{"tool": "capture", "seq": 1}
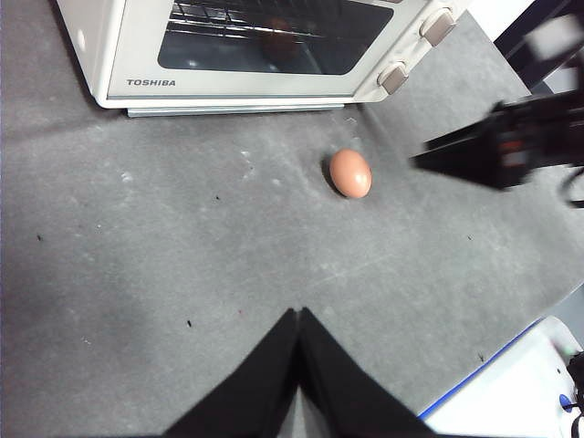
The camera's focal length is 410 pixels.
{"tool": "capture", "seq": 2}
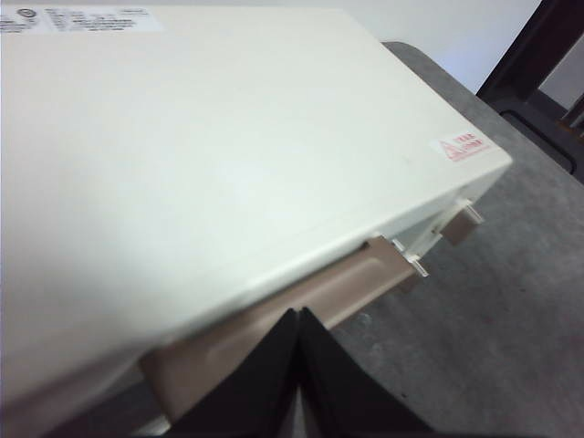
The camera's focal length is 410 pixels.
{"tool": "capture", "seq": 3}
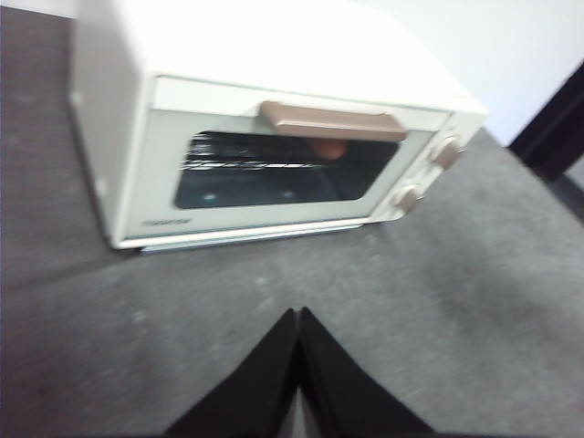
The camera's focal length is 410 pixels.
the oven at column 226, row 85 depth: 10.5 inches
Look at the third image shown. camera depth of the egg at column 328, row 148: 15.0 inches
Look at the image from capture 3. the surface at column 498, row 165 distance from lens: 35.8 inches
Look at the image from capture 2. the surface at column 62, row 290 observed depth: 5.4 inches
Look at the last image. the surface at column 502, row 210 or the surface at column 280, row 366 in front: The surface at column 280, row 366
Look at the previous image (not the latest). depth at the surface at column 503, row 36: 51.7 inches
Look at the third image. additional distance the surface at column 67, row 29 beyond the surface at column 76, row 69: 6.5 inches
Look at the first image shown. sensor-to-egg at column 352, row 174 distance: 17.9 inches
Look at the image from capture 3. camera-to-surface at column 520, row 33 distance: 44.1 inches
